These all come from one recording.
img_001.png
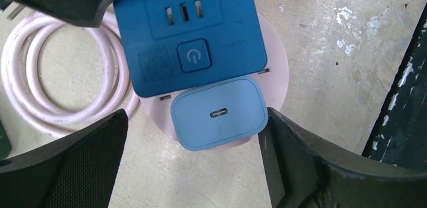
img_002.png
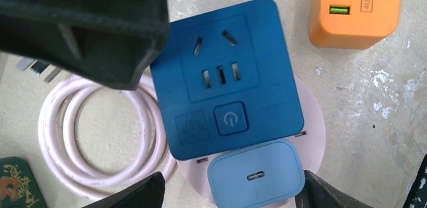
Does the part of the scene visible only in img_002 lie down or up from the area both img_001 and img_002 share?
Up.
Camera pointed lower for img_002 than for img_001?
No.
